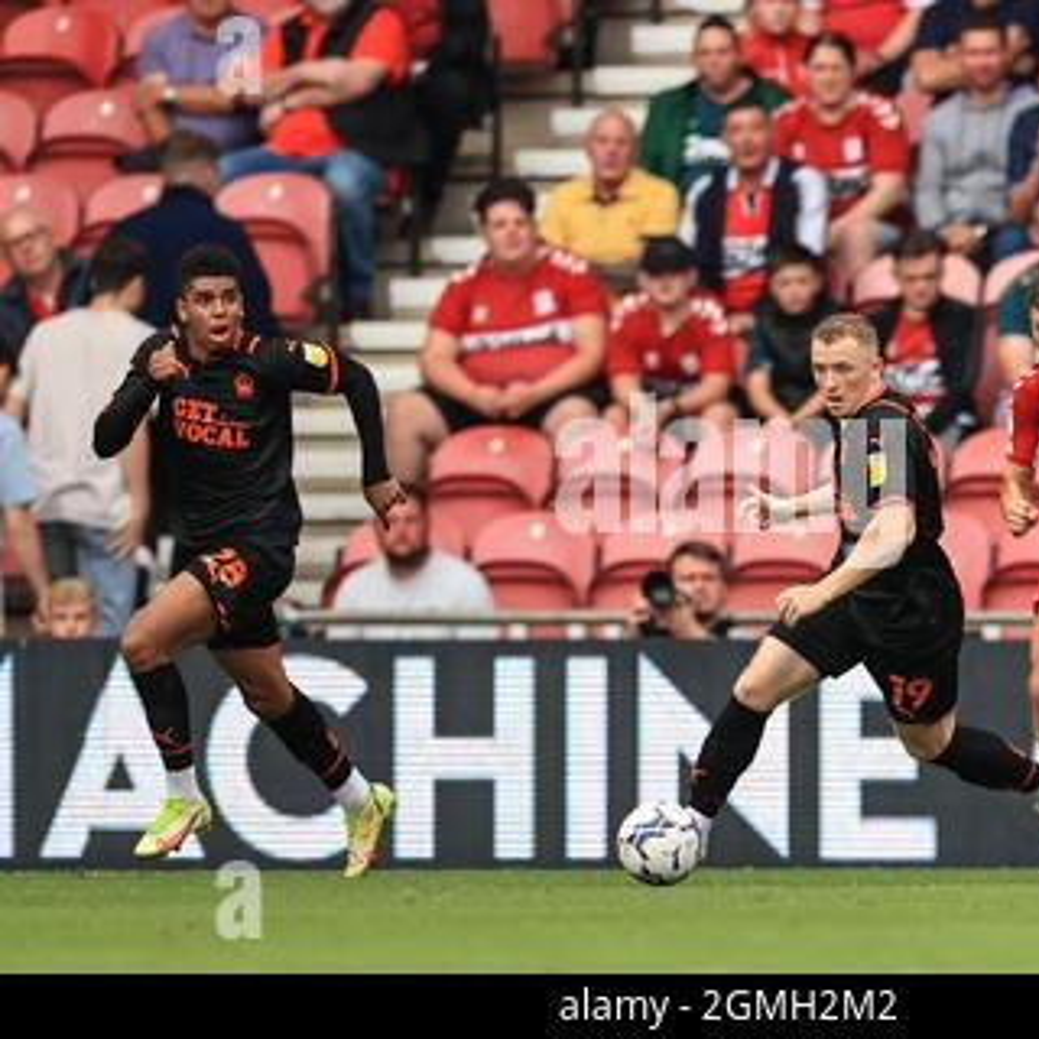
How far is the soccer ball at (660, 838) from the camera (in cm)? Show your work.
Endpoints: (616, 843), (704, 843)
True span ≈ 30.7 cm
Span in pixels = 704 − 616 = 88 px
Focal length ≈ 4320 px
Depth = focal length × true span ÷ span in pixels = 4320 × 30.7 ÷ 88 = 1507.1 cm
